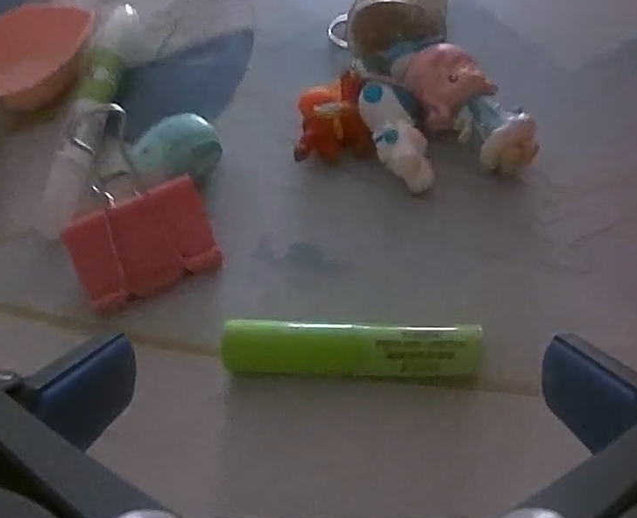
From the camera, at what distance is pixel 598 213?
0.23 metres

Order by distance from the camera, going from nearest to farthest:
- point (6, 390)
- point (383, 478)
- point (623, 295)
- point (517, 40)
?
1. point (6, 390)
2. point (383, 478)
3. point (623, 295)
4. point (517, 40)

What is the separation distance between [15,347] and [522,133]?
194 mm

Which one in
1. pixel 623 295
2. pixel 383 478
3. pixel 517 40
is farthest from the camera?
pixel 517 40

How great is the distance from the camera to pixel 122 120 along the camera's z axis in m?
0.27

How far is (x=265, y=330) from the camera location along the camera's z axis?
7.54 inches

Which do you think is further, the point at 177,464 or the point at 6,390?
the point at 177,464

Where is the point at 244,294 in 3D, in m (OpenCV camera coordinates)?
(-0.024, 0.012, 0.214)

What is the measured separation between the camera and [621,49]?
0.28m

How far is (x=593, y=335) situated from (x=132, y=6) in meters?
0.28

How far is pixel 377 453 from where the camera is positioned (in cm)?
18.1

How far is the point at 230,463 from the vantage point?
18.1 cm

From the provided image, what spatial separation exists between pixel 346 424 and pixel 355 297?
44 millimetres

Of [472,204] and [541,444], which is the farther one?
[472,204]

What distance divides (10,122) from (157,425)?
6.55 inches

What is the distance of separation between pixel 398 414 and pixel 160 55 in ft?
0.66

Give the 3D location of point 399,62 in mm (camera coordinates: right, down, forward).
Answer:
(32, -76, 246)

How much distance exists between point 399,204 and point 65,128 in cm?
13.9

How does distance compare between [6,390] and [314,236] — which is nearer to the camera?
[6,390]

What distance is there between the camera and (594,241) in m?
0.22

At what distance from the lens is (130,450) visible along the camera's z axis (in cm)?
18.4

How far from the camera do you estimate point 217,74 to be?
28.3 cm

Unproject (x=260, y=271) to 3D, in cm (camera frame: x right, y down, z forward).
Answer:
(-1.9, 0.4, 21.9)
